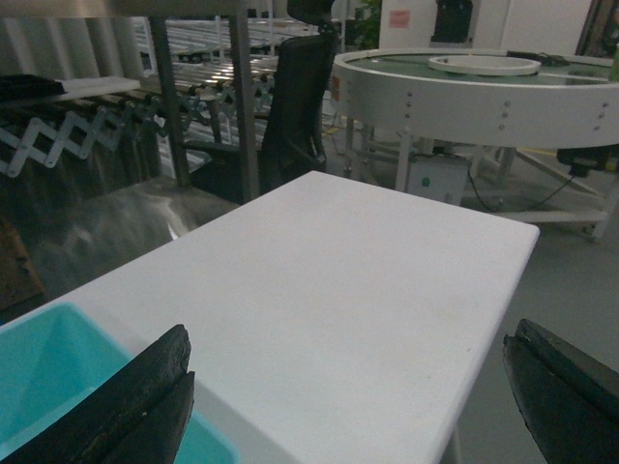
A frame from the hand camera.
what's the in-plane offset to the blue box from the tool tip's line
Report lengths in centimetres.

24.5 to the left, then 20.0 down

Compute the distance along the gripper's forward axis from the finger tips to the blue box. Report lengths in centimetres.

17.7

